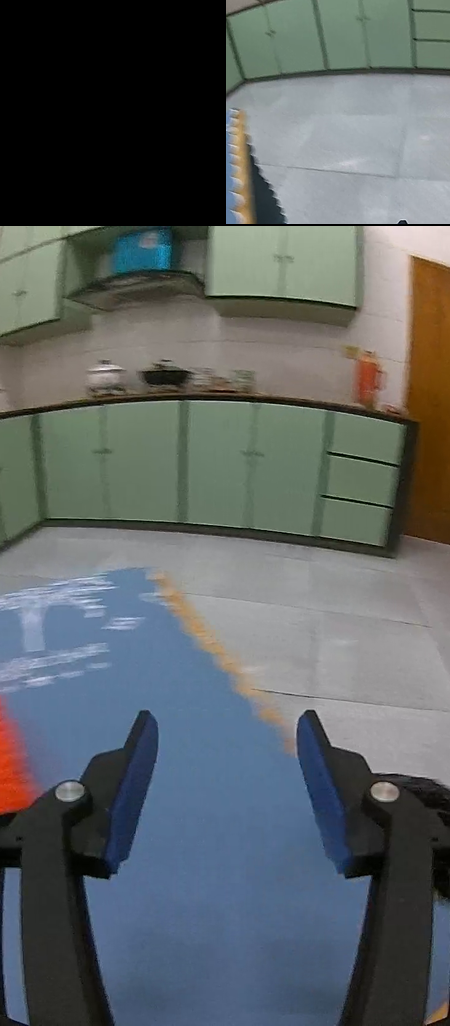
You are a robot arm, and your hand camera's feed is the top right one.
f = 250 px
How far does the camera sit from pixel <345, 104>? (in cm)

161.9 cm.

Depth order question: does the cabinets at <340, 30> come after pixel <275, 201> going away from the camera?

Yes.

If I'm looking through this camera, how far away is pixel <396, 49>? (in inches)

73.2 in.

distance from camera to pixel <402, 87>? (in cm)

172.9 cm.

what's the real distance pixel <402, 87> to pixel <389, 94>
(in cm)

15.5 cm.

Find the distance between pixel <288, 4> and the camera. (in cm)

192.0 cm.

